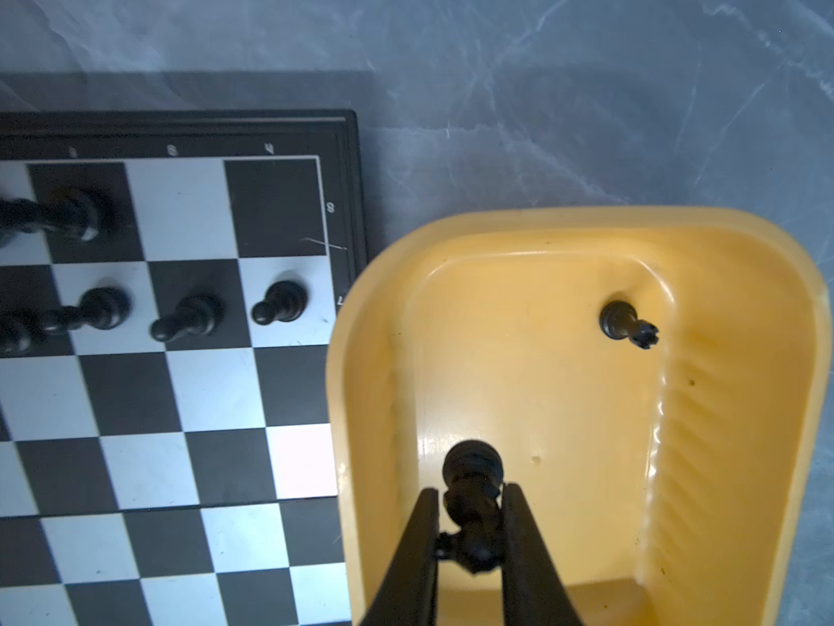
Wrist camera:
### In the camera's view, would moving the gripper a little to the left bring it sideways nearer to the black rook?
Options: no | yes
no

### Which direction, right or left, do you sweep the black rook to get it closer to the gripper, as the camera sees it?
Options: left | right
left

